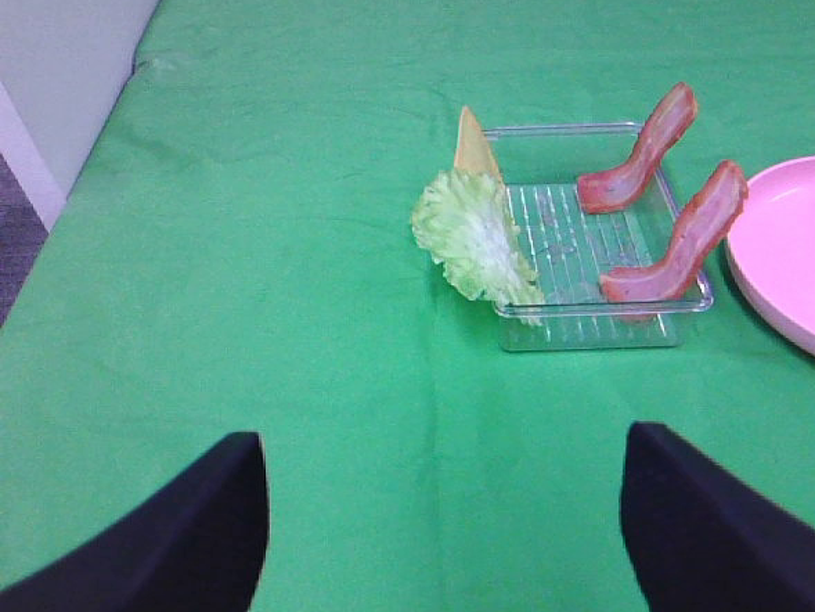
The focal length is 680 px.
Input: Straight-line distance, gripper fingertips to the lettuce located at 473,241? Round it. Reply in plain English.
Output: Straight-line range from the fingertips to the lettuce located at 473,241: 0.32 m.
